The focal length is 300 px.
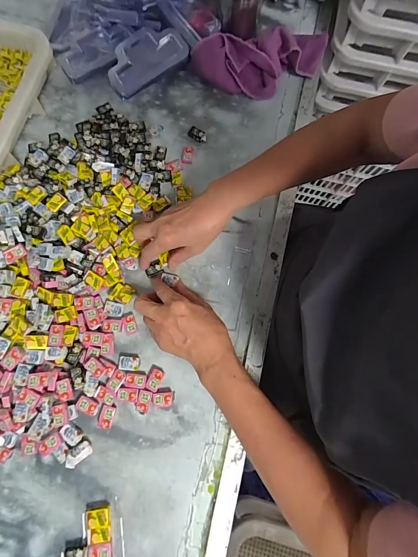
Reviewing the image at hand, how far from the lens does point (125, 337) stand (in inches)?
17.06

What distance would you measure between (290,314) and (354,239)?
0.511ft

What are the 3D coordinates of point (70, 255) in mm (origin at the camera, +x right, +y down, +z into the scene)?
(-196, -35, 419)

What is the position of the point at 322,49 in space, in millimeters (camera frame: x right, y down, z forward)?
(192, -391, 480)

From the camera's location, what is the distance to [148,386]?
41.8 cm

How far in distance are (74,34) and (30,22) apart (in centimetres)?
12.2

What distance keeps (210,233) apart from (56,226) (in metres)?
0.223

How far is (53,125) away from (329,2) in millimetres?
572

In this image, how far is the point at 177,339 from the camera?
37.5 cm

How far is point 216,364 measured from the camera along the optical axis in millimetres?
365

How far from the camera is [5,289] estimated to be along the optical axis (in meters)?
0.409

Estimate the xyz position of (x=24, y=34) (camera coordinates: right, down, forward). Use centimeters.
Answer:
(-29.9, -39.8, 44.0)

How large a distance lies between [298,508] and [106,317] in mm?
301

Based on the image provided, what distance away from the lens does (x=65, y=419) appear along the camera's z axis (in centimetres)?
40.1

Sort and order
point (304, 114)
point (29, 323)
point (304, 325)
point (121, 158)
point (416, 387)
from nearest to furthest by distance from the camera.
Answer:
point (416, 387)
point (304, 325)
point (29, 323)
point (121, 158)
point (304, 114)

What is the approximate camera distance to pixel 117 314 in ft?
1.418

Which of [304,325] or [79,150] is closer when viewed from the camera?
[304,325]

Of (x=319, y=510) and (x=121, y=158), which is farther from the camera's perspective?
(x=121, y=158)

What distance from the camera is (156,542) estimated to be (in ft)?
1.314

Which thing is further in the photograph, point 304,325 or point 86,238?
point 86,238

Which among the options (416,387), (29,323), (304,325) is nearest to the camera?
(416,387)

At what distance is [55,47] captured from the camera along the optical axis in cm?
48.3

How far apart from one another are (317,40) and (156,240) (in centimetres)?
45.9
